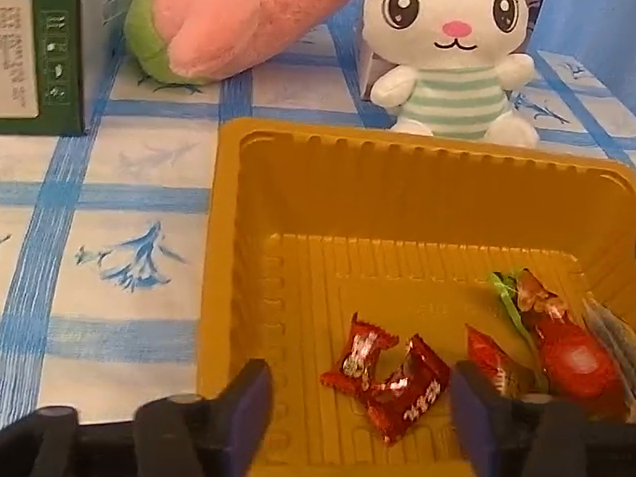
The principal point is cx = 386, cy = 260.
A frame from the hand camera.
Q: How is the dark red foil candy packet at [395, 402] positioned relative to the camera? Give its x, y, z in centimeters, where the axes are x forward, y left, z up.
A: [28.0, -1.5, -8.4]
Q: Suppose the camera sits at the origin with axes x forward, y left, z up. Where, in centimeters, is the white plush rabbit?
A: [39.5, -5.9, 14.5]
